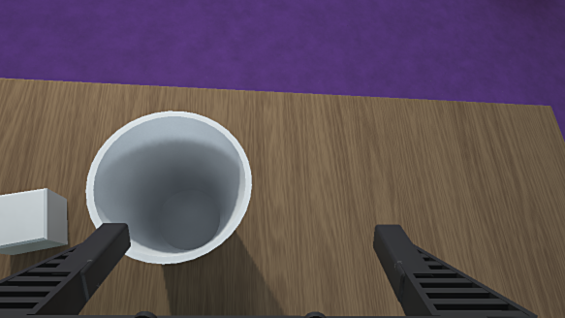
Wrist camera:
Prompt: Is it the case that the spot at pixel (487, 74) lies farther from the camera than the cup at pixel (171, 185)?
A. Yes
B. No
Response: A.

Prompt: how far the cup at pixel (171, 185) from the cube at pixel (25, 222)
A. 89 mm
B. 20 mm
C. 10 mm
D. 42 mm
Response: A.

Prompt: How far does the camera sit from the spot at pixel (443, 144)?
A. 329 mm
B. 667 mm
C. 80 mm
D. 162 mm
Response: A.

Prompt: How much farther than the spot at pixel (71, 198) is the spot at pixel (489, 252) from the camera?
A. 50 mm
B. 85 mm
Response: A.

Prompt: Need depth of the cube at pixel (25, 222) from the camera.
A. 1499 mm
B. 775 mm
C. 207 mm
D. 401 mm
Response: C.

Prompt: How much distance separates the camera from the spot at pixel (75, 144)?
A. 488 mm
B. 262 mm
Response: B.

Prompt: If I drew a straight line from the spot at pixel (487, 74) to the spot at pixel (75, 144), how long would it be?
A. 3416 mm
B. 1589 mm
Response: B.

